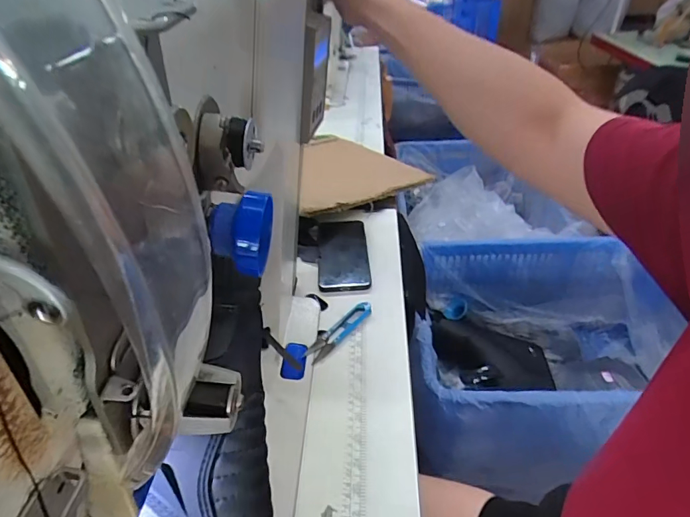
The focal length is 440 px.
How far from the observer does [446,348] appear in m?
1.038

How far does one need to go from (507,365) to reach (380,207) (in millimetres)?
493

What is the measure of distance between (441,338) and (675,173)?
0.808 metres

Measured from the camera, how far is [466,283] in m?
1.123

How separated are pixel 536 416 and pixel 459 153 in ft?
4.818

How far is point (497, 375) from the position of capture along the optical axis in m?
0.982

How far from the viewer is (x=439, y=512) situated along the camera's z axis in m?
0.580

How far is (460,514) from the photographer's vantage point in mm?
576

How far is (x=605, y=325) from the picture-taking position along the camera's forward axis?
3.874 ft

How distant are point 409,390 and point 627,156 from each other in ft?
1.092

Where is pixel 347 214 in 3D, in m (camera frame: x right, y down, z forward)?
(0.005, -0.081, 0.794)

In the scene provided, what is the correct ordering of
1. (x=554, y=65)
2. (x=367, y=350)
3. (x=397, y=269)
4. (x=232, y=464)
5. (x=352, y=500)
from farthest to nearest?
(x=554, y=65)
(x=397, y=269)
(x=367, y=350)
(x=352, y=500)
(x=232, y=464)

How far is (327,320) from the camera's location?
59.8 centimetres

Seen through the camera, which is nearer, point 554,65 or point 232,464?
point 232,464

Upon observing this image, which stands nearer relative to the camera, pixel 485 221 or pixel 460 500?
pixel 460 500

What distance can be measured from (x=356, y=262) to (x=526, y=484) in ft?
1.710

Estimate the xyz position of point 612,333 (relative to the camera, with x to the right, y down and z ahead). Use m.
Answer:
(0.721, 0.203, 1.172)

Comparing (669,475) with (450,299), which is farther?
(450,299)

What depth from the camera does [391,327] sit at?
1.932 feet

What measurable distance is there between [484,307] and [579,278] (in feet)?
0.786

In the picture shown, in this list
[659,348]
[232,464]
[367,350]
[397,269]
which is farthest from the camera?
[659,348]

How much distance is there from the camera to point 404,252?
2.393 ft

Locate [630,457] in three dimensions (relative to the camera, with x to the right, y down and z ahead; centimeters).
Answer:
(16.5, 11.5, 25.2)
